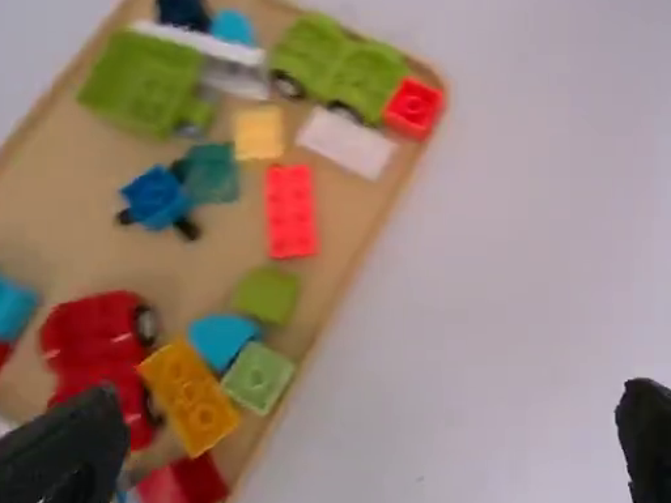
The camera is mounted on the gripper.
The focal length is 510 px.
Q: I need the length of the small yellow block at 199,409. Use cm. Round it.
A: 6cm.
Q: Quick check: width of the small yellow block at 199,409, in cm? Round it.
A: 3cm.
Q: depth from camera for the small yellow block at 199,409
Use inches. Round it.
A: 12in.
